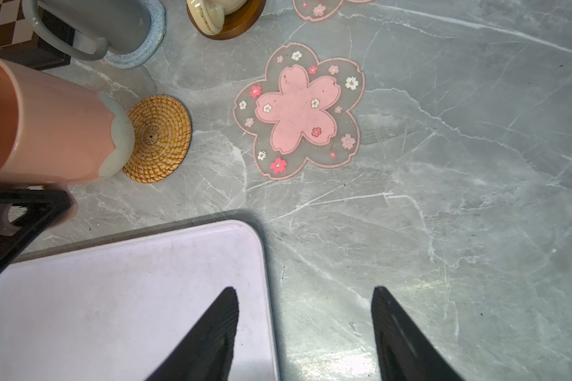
How much is the width of the pink flower coaster @ [292, 108]? Roughly is fine. Don't use digits.
Fourteen centimetres
What distance is there between the pink flower coaster @ [292, 108] and the rattan coaster @ [159, 116]? Roughly is fine. Don't use digits.
Seventeen centimetres
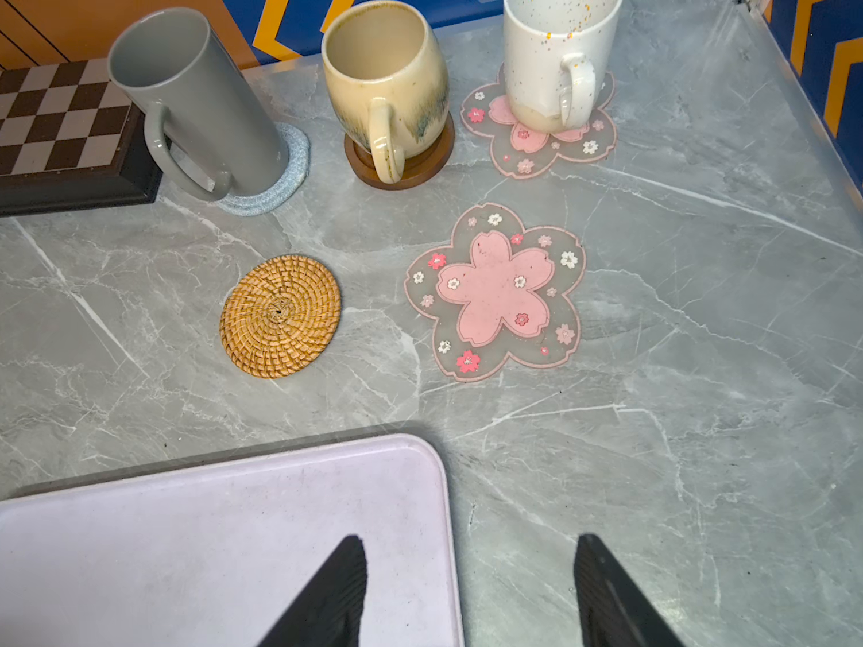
What distance is there between the speckled white cup @ [572, 70] and the pink flower coaster @ [491, 283]? Roughly is fine. Don't use digits.
Sixteen centimetres
